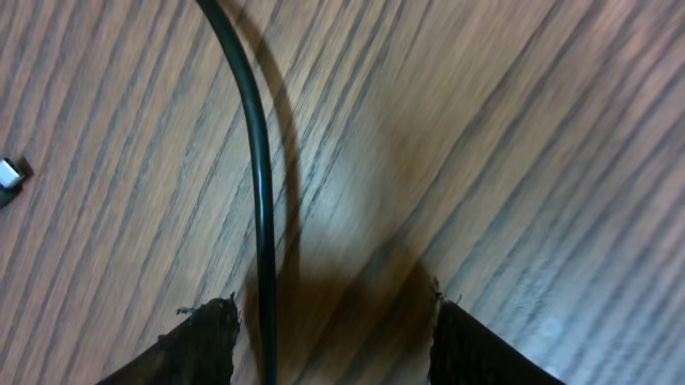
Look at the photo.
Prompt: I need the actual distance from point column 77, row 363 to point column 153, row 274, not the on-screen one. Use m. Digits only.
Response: 0.045

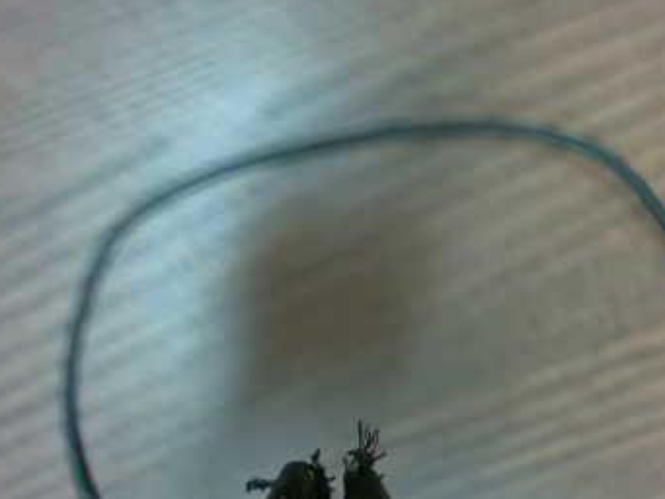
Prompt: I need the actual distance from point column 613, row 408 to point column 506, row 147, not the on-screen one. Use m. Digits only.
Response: 0.100

